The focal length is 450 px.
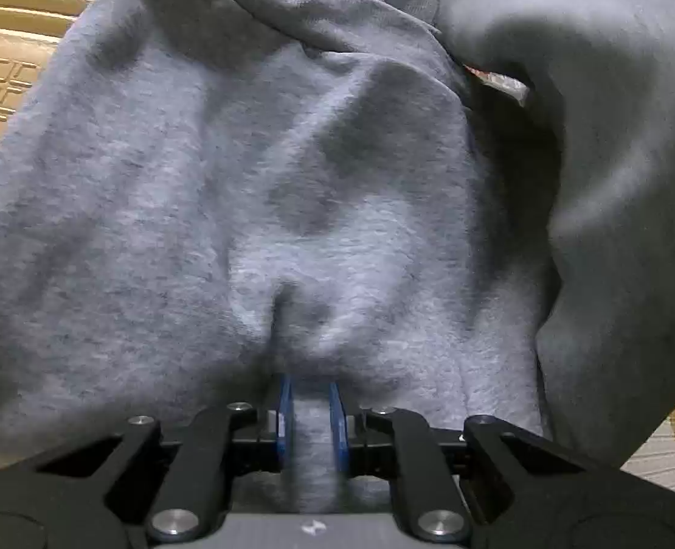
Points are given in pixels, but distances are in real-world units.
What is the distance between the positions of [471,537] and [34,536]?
6.0 cm

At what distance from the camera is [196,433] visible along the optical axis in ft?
0.28

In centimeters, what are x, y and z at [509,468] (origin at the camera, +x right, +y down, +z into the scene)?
(3.0, 3.4, 7.1)

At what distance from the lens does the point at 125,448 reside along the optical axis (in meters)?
0.07

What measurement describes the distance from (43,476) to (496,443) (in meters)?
0.08

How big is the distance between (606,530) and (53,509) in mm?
79

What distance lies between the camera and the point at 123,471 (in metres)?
0.07

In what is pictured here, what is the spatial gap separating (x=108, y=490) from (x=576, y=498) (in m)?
0.07

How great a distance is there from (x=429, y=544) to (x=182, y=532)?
3.3 centimetres

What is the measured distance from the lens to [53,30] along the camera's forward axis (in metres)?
0.18

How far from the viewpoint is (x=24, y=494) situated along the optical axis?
0.172ft

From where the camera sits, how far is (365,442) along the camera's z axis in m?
0.10

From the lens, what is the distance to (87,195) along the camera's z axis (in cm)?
12.5

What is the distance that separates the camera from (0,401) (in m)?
0.10

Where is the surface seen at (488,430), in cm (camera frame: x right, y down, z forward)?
(3.3, 3.4, 9.2)

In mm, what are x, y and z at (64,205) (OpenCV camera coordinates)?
(-80, -20, 118)

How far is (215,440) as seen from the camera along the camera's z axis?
0.268 feet
